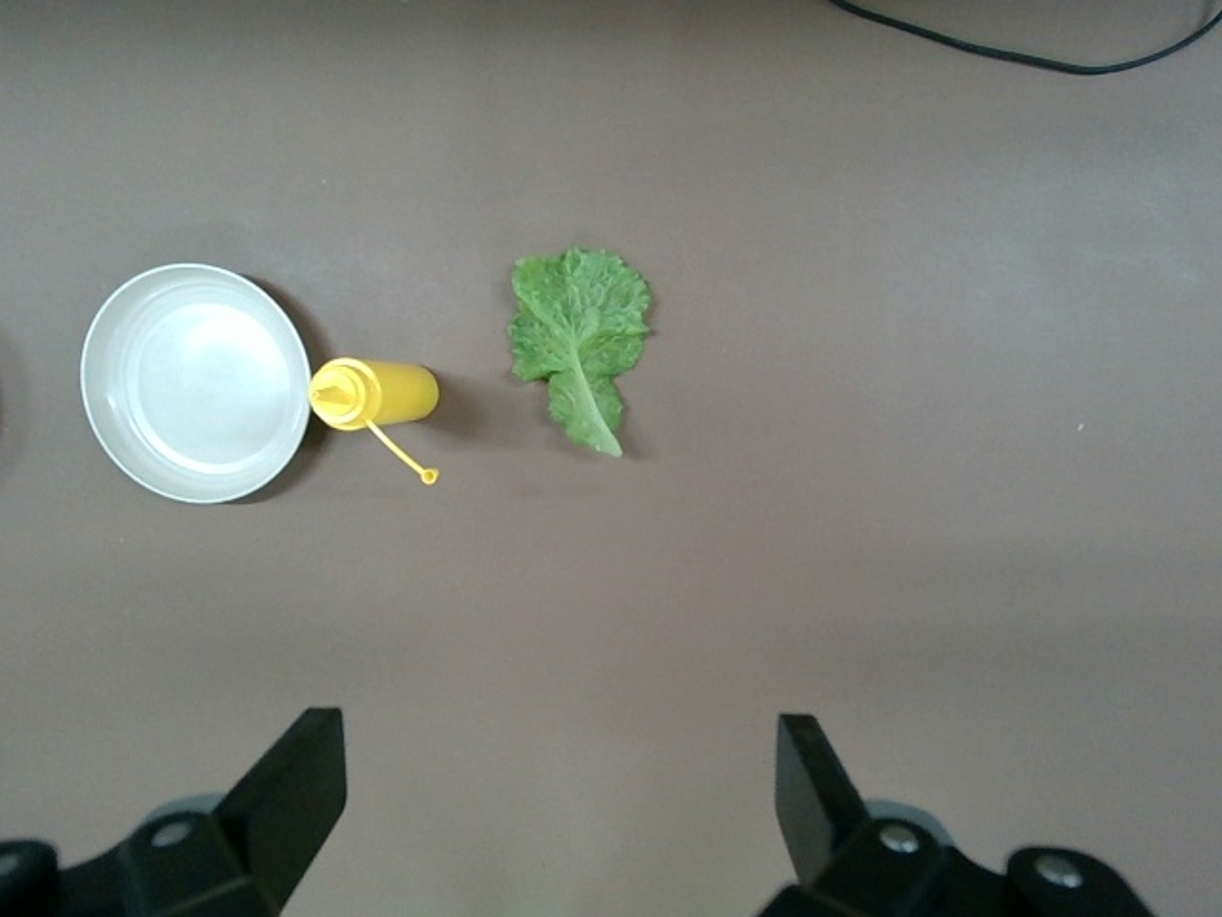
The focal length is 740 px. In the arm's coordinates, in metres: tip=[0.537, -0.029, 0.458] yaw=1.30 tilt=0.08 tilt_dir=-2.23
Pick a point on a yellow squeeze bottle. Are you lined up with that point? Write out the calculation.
Yellow squeeze bottle: pixel (382, 394)
Where the gripper would land: (636, 484)
Gap right in the picture ≈ -0.164 m
Gap up in the picture ≈ 0.077 m
Picture right, in the arm's axes = (cos(yaw), sin(yaw)) = (cos(1.30), sin(1.30)) = (0.267, 0.964)
Picture up, in the arm's axes = (-sin(yaw), cos(yaw)) = (-0.964, 0.267)
Move = gap right × picture right + gap up × picture up = -0.164 × (0.267, 0.964) + 0.077 × (-0.964, 0.267) = (-0.118, -0.138) m
Target = tip + move = (0.537, -0.029) + (-0.118, -0.138) = (0.419, -0.167) m
Length of the move = √((-0.118)² + (-0.138)²) = 0.182 m
Lined up (within 0.02 m)? 0.182 ≥ 0.02, so no
